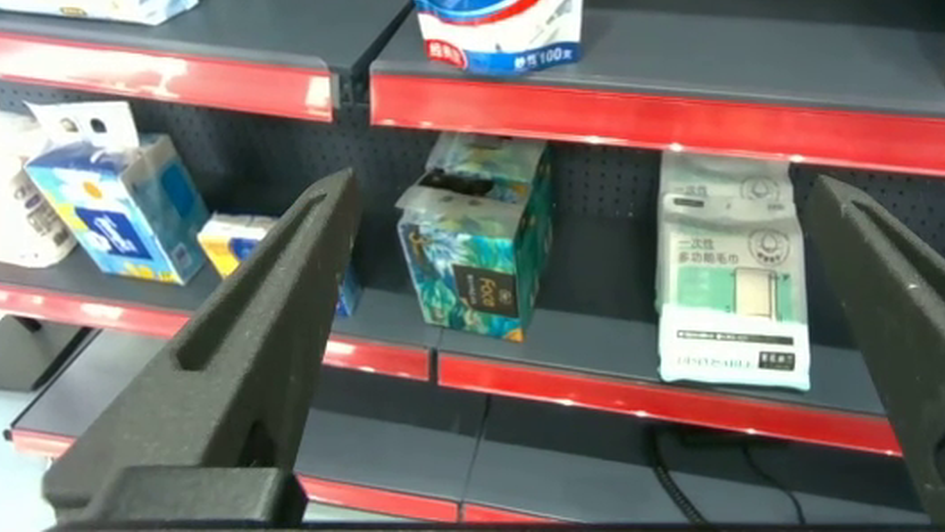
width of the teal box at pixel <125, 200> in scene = 16.8 cm.
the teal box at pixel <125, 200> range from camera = 69.0 cm.
